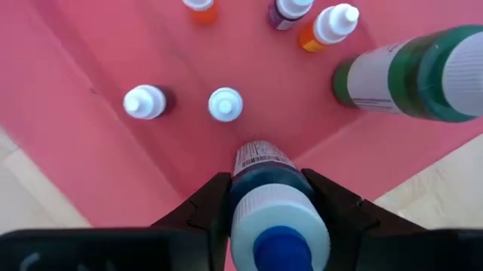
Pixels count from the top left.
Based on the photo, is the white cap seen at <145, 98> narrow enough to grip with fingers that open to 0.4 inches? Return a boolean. False
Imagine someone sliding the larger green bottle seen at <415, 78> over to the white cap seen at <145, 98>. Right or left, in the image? Left.
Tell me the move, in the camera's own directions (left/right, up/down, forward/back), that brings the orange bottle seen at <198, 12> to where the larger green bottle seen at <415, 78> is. 3.5 inches to the right, 2.0 inches down, 2.2 inches back.
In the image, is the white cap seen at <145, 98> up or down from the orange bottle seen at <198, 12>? Down.
